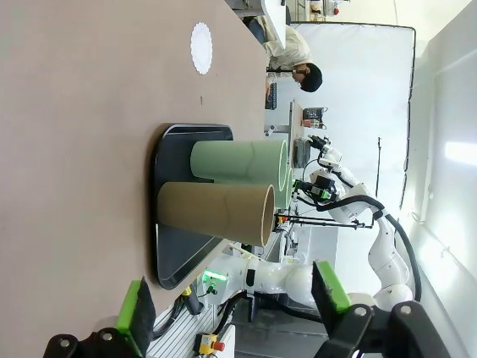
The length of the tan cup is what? approximately 168 mm
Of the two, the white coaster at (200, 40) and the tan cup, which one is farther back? the white coaster
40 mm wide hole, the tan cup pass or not no
